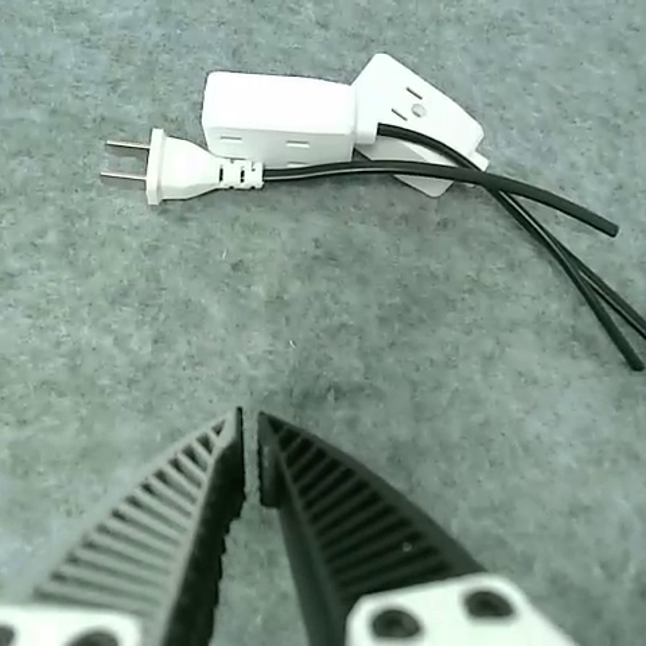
What is the real-world size of the white plug located at (281, 121) at its longest? Tell me briefly. -> Somewhere around 4.9 cm.
How wide is the white plug located at (281, 121) from the gripper's point of view? Tell me briefly. -> About 2.3 cm, judging by the image.
how far away is the white plug located at (281, 121) from the white connector located at (183, 171)
Tell me briefly. -> Looks like 2.9 cm.
How far does the white plug located at (281, 121) lie from the point of view of this shot? Answer in a sentence. -> The depth is 16.4 cm.
